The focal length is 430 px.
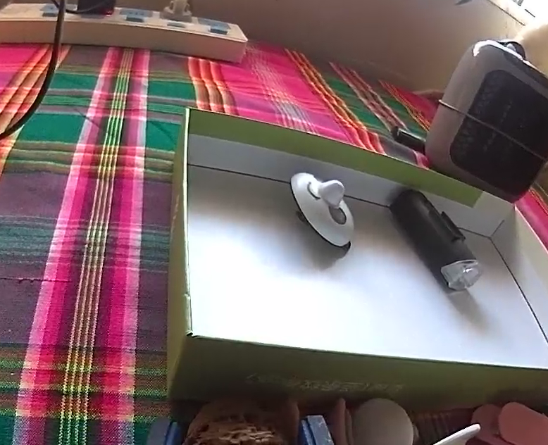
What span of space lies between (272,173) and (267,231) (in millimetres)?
48

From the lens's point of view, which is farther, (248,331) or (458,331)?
(458,331)

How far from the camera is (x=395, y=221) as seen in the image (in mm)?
267

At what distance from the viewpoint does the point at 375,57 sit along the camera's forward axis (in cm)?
59.7

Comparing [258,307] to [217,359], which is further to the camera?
[258,307]

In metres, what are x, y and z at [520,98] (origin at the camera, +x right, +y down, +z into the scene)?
(0.209, -0.116, 0.319)

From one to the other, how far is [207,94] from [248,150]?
0.113 meters

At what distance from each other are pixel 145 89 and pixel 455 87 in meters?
0.249

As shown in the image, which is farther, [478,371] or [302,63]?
[302,63]

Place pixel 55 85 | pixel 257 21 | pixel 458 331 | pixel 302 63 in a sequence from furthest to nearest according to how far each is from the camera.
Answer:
1. pixel 257 21
2. pixel 302 63
3. pixel 55 85
4. pixel 458 331

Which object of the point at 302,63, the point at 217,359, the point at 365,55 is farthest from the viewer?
the point at 365,55

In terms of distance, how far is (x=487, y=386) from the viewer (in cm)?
15.5

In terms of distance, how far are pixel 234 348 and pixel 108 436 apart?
0.051 meters

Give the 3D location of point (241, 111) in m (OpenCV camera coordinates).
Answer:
(-0.023, -0.085, 0.322)

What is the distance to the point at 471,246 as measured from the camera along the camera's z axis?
285 mm

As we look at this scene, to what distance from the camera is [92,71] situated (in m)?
0.319

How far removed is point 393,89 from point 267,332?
50.0cm

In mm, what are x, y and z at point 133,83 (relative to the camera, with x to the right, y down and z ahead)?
(-104, -111, 312)

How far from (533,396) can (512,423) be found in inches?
1.61

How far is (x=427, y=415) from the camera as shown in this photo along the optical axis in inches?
6.39

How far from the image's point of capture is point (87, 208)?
0.191m

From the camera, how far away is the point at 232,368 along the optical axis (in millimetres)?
118

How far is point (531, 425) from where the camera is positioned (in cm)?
14.8
